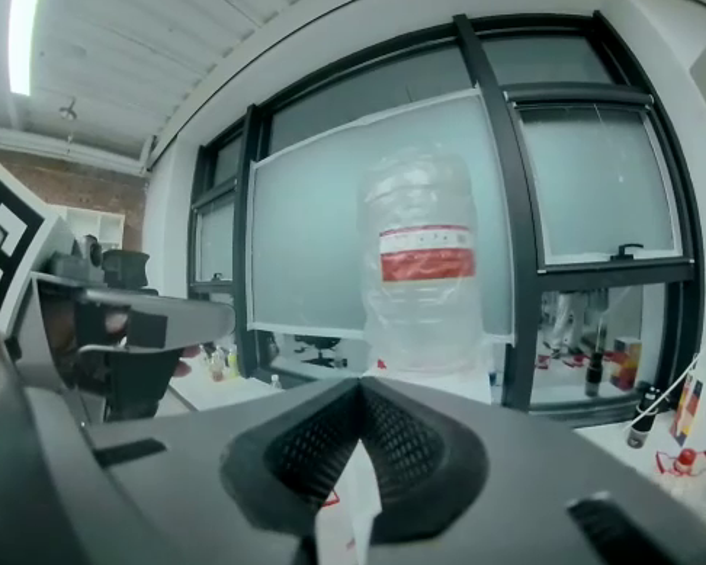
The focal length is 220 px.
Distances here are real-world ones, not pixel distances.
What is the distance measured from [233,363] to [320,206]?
4.023 feet

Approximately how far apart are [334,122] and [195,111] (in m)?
1.407

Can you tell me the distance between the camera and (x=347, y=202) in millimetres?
1097

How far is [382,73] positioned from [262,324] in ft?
5.934

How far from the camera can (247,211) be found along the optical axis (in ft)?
4.699

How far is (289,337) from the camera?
140.1cm

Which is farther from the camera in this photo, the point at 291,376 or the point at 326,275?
the point at 291,376

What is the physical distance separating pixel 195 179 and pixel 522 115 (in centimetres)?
262.0

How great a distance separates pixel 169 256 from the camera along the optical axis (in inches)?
64.69

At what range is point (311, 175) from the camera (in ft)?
3.945

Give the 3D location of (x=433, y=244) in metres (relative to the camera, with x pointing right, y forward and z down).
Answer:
(0.140, 0.365, -0.065)

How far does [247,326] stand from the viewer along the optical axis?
1427 millimetres

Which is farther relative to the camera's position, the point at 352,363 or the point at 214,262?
the point at 214,262

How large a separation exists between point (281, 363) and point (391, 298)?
51.76 inches

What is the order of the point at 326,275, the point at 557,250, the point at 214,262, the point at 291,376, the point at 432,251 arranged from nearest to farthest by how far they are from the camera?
the point at 432,251 < the point at 557,250 < the point at 326,275 < the point at 291,376 < the point at 214,262

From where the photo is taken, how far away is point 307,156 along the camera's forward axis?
4.007 ft

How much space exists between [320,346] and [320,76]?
181.2 centimetres

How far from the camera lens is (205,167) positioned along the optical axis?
1.864 m

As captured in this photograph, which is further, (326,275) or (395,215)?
(326,275)

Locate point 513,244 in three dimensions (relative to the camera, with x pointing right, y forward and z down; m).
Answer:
(0.603, 0.710, -0.137)

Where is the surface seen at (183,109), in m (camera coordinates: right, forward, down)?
(-1.646, 1.457, -1.639)

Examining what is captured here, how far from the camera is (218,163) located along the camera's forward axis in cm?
183.7

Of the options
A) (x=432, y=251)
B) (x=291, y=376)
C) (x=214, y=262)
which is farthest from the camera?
(x=214, y=262)
